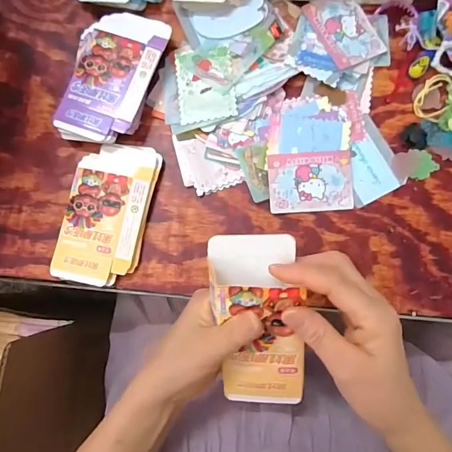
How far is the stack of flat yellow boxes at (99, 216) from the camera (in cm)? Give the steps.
Edges: (125, 145), (90, 285)
Actual span ≈ 15.7 cm
Span in the image = √((125 − 90)² + (285 − 145)²) = 144 px
Focal length ≈ 390 px
Depth = focal length × actual span / span in the image = 390 × 15.7 / 144 = 42.5 cm
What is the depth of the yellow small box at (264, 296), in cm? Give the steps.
Edges: (257, 234), (257, 402)
Actual span ≈ 13.0 cm
Span in the image = 402 − 234 = 168 px
Depth = focal length × actual span / span in the image = 390 × 13.0 / 168 = 30.2 cm
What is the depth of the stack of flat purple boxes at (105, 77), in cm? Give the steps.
Edges: (133, 13), (90, 142)
Actual span ≈ 15.2 cm
Span in the image = √((133 − 90)² + (142 − 13)²) = 136 px
Depth = focal length × actual span / span in the image = 390 × 15.2 / 136 = 43.6 cm
